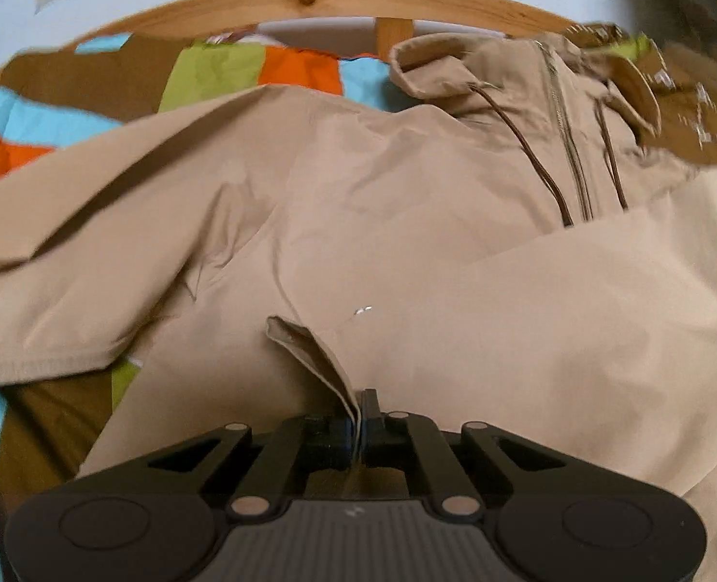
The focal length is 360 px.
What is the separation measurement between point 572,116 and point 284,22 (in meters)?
0.324

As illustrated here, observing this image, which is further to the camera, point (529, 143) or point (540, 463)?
point (529, 143)

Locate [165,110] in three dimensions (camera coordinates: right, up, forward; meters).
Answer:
(-0.146, 0.141, 0.222)

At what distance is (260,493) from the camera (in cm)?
6.1

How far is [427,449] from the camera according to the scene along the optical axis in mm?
80

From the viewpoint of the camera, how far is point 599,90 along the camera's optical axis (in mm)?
276

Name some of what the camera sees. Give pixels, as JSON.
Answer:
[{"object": "wooden bed rail", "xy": [303, 2]}, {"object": "beige hooded jacket", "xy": [400, 212]}]

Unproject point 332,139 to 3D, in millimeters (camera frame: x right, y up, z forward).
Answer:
(-19, 113, 251)

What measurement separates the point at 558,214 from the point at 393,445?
226mm

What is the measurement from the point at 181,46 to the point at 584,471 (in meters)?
0.392

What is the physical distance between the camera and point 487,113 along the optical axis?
278mm

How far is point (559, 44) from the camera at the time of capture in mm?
325

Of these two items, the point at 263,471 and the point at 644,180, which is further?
the point at 644,180

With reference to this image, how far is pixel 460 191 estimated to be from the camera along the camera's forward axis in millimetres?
242

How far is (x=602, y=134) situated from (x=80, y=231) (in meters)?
0.407

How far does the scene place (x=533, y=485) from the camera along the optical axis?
0.199 ft

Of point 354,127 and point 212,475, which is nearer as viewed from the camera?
point 212,475

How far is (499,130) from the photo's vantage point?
0.271 m
